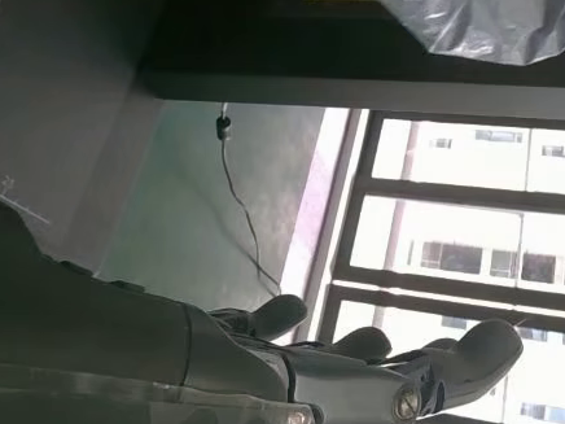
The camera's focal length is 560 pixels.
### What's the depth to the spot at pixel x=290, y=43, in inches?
Approximately 15 in.

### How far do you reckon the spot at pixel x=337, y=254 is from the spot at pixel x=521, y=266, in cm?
Approximately 90 cm.

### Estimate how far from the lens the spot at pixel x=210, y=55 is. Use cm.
Approximately 40 cm.

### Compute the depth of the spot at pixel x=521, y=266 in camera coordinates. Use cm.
Approximately 248 cm.

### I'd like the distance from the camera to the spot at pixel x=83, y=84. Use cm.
Approximately 37 cm.

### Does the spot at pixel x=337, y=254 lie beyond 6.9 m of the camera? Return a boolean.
False

